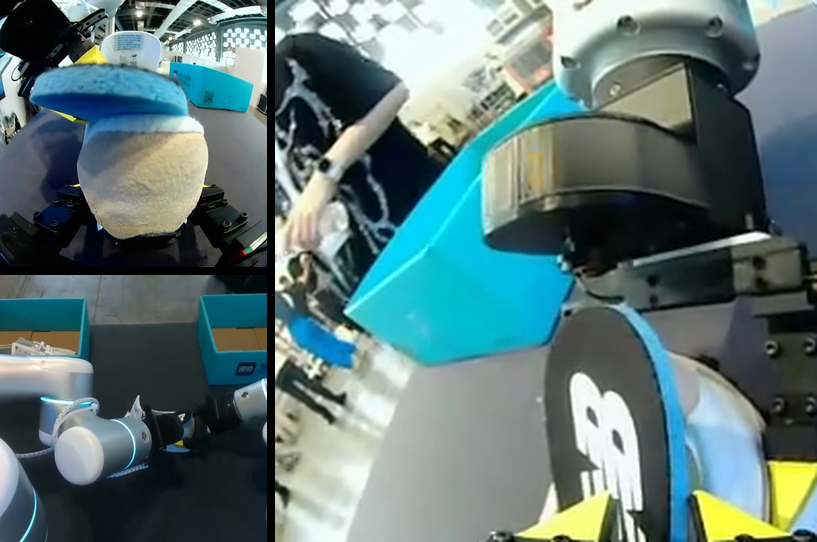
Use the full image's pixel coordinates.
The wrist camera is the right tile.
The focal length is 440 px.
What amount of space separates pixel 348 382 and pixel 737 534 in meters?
5.314

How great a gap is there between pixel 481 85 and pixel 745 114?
6.997 m

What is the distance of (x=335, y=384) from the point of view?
4.626m

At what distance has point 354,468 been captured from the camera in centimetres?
300.9

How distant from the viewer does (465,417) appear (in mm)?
427

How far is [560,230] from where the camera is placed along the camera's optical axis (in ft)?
0.438

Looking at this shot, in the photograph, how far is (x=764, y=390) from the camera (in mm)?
206

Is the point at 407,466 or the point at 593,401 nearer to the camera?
the point at 593,401

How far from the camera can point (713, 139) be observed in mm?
138

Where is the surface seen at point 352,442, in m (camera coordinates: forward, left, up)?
(3.385, 1.792, -1.396)

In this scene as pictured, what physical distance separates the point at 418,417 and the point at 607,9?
1.641 feet

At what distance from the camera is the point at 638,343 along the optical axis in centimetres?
11.2

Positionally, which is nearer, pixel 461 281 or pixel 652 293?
pixel 652 293

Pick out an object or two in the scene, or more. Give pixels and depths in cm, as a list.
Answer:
- insole (611, 421): 11.1 cm

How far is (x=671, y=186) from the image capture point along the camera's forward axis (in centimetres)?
11.9

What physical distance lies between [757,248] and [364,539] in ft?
1.816

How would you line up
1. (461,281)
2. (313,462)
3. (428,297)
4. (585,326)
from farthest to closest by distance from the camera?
(313,462)
(428,297)
(461,281)
(585,326)

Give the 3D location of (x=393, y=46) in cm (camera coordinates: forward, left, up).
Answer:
(589.7, 255.8, 348.4)
